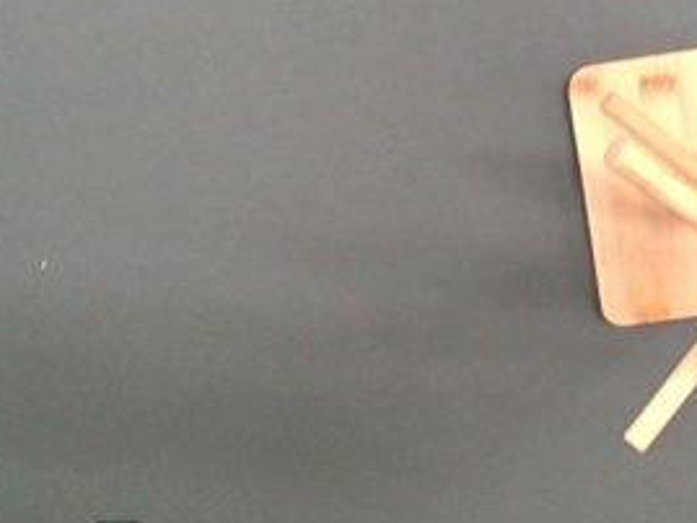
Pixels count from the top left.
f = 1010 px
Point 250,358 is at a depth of 67.3 cm.
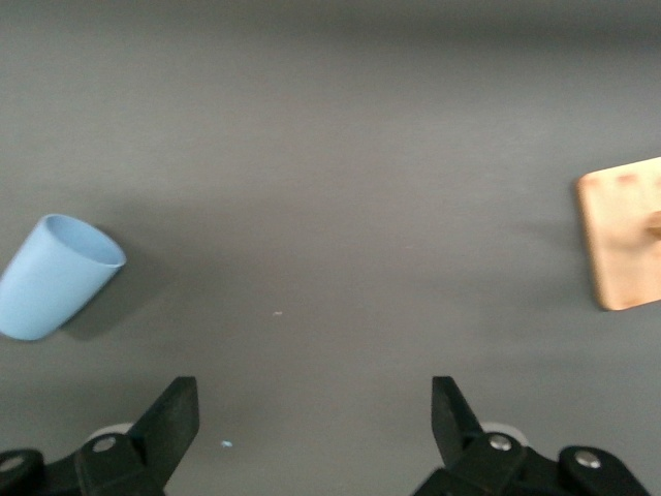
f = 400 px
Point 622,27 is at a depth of 46.1 cm.
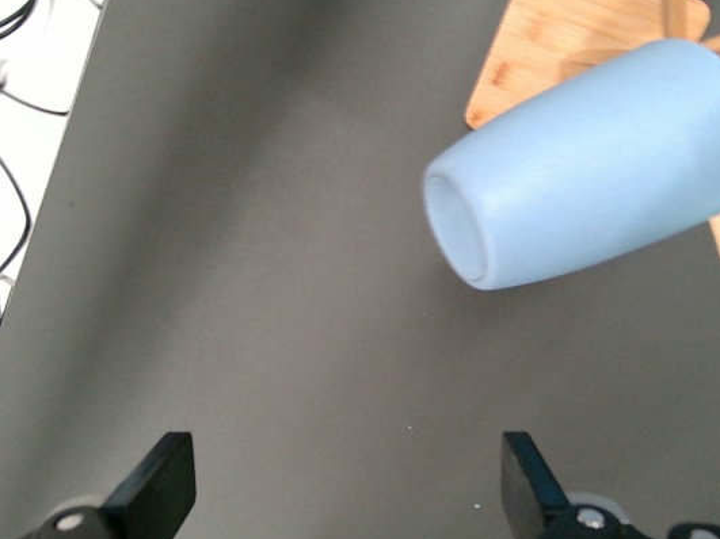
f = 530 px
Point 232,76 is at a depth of 50.6 cm.
